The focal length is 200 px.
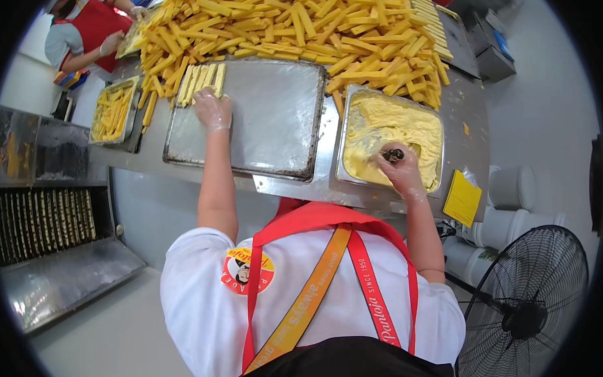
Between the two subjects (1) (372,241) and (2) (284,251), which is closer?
(2) (284,251)

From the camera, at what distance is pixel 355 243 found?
27.3 cm

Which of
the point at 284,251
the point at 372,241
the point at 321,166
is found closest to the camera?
the point at 284,251

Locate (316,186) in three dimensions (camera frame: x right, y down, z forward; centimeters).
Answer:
(4.2, -0.7, 56.0)

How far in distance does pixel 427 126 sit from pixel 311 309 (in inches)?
22.19

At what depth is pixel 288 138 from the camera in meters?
0.525

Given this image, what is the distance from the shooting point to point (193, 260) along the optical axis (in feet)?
0.652

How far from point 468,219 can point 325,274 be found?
0.663m

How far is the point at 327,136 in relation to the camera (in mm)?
553

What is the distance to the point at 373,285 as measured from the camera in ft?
0.705

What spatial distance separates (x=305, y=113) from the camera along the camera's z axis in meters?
0.520

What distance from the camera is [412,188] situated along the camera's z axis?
14.04 inches

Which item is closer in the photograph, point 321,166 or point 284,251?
point 284,251

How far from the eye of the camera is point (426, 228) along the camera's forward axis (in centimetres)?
34.5

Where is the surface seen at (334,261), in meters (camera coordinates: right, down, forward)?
(0.043, 0.093, 0.242)

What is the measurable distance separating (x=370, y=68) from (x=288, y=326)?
0.591 metres

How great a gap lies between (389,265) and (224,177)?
0.353 metres

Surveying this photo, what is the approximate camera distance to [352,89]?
18.69 inches

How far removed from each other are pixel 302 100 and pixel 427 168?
40.1 cm

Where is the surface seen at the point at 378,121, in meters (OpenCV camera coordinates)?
(0.218, -0.188, 0.518)

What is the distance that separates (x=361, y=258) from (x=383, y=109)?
0.429 meters

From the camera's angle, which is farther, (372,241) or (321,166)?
(321,166)

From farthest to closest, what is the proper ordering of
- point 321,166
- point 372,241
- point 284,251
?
point 321,166 > point 372,241 > point 284,251
